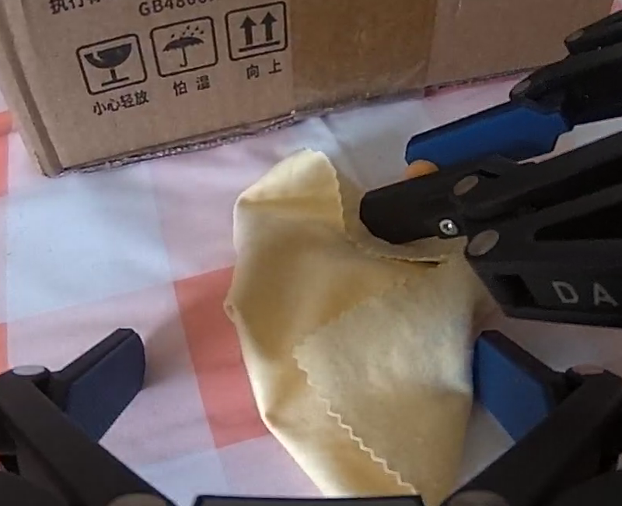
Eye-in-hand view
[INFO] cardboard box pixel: (316, 21)
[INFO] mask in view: No.
